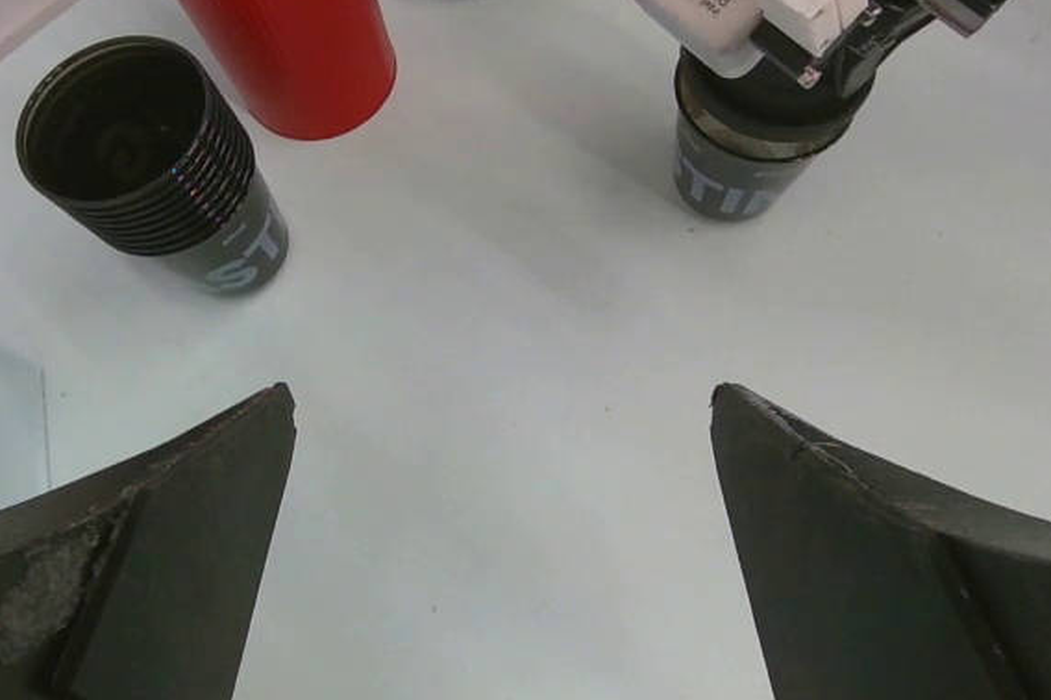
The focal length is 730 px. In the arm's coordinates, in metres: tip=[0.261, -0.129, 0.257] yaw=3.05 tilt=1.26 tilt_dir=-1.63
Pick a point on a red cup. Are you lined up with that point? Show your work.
Red cup: pixel (282, 0)
Going straight down, the gripper lands at: (544, 531)
Gap right in the picture ≈ -0.123 m
Gap up in the picture ≈ 0.248 m
Picture right, in the arm's axes = (cos(yaw), sin(yaw)) = (cos(3.05), sin(3.05)) = (-0.996, 0.091)
Picture up, in the arm's axes = (-sin(yaw), cos(yaw)) = (-0.091, -0.996)
Move = gap right · picture right + gap up · picture up = -0.123 · (-0.996, 0.091) + 0.248 · (-0.091, -0.996) = (0.100, -0.258) m
Target = tip + move = (0.261, -0.129) + (0.100, -0.258) = (0.361, -0.387) m
Length of the move = √(0.100² + (-0.258)²) = 0.277 m
Lined up (within 0.02 m)? 0.277 ≥ 0.02, so no
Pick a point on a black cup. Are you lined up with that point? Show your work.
Black cup: pixel (134, 141)
Going straight down, the gripper lands at: (544, 531)
Gap right in the picture ≈ -0.204 m
Gap up in the picture ≈ 0.185 m
Picture right, in the arm's axes = (cos(yaw), sin(yaw)) = (cos(3.05), sin(3.05)) = (-0.996, 0.091)
Picture up, in the arm's axes = (-sin(yaw), cos(yaw)) = (-0.091, -0.996)
Move = gap right · picture right + gap up · picture up = -0.204 · (-0.996, 0.091) + 0.185 · (-0.091, -0.996) = (0.186, -0.203) m
Target = tip + move = (0.261, -0.129) + (0.186, -0.203) = (0.447, -0.332) m
Length of the move = √(0.186² + (-0.203)²) = 0.275 m
Lined up (within 0.02 m)? 0.275 ≥ 0.02, so no
